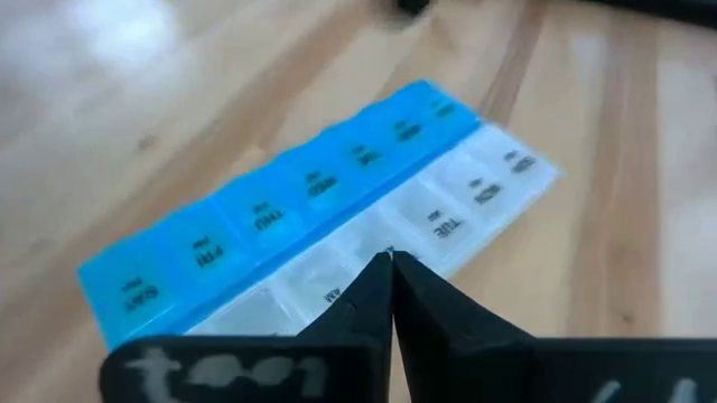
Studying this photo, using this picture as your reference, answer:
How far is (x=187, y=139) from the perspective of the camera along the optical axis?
0.748 ft

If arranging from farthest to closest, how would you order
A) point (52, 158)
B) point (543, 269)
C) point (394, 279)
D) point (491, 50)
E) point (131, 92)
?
point (491, 50), point (131, 92), point (52, 158), point (543, 269), point (394, 279)

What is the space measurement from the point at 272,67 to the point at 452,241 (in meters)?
0.195

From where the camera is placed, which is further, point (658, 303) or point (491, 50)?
point (491, 50)

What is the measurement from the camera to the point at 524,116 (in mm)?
253

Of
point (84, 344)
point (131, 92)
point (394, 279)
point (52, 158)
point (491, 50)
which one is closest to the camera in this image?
point (394, 279)

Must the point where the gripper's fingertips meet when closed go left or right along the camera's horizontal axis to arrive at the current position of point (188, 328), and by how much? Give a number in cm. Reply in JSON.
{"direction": "left", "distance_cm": 8.2}

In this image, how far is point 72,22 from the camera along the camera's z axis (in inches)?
12.17

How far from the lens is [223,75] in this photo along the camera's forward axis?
271mm

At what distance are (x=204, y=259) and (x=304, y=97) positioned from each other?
0.137 meters

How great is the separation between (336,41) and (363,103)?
8.5cm

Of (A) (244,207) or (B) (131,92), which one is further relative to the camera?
(B) (131,92)

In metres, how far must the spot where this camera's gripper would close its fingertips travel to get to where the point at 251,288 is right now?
0.081

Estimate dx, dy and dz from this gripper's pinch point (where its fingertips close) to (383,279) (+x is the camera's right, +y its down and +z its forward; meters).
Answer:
(-0.005, -0.002, -0.026)

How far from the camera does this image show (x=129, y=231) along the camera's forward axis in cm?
18.6

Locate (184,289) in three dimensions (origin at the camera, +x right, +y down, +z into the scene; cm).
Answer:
(-7.9, 3.8, 16.1)

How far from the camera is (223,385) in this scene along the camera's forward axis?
36 millimetres

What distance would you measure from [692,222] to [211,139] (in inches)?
11.28

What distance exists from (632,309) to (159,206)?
0.243 meters

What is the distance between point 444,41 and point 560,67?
0.097m

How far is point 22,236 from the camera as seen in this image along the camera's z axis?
182 mm

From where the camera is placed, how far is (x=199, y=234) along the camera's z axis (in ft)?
0.597

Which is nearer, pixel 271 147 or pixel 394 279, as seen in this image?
pixel 394 279

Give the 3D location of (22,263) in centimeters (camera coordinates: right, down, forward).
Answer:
(-16.3, 2.8, 17.3)

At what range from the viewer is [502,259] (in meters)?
0.183

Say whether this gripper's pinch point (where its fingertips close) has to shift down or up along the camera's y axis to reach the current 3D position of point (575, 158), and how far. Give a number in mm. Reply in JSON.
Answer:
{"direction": "up", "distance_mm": 49}

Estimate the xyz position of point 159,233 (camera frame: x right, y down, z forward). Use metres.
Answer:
(-0.103, 0.014, 0.183)
